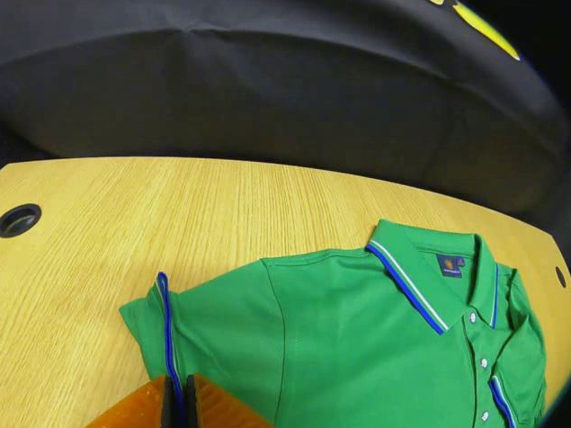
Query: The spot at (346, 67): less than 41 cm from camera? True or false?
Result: True
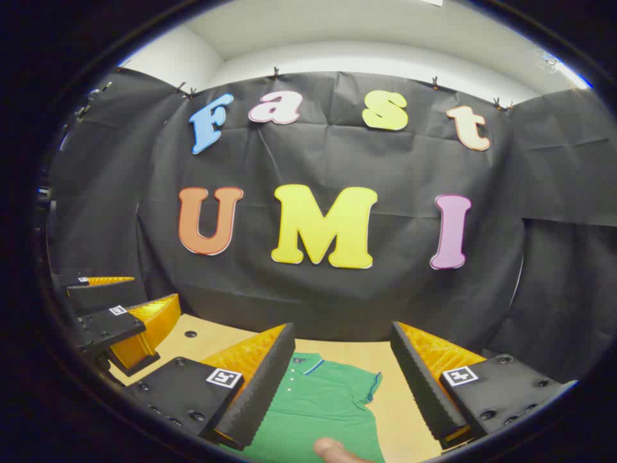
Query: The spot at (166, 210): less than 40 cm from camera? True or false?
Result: False
